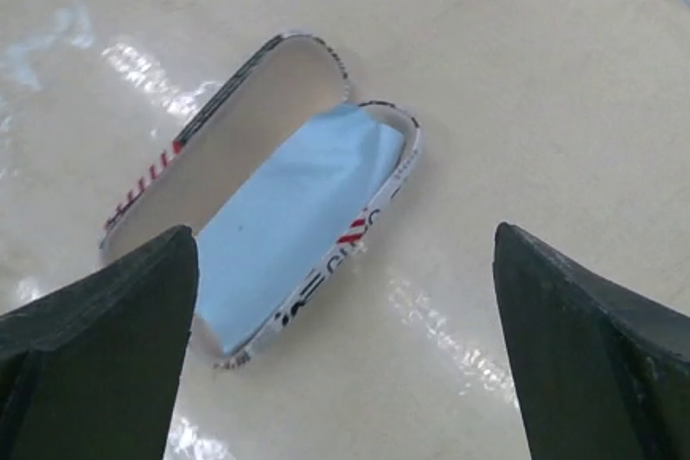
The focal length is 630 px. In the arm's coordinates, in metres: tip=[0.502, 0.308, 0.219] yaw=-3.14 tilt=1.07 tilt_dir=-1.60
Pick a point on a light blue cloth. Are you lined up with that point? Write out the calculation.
Light blue cloth: pixel (279, 224)
Where the gripper would land if lowered vertically: (331, 262)
Offset right in the picture ≈ -0.027 m
Offset up in the picture ≈ 0.021 m
Picture right, in the arm's axes = (cos(yaw), sin(yaw)) = (cos(-3.14), sin(-3.14)) = (-1.000, -0.002)
Picture up, in the arm's axes = (-sin(yaw), cos(yaw)) = (0.002, -1.000)
Move = offset right × picture right + offset up × picture up = -0.027 × (-1.000, -0.002) + 0.021 × (0.002, -1.000) = (0.027, -0.021) m
Goal = tip + move = (0.502, 0.308) + (0.027, -0.021) = (0.529, 0.287) m
Distance to move = √(0.027² + (-0.021)²) = 0.034 m
Lined up (within 0.02 m)? 0.034 ≥ 0.02, so no
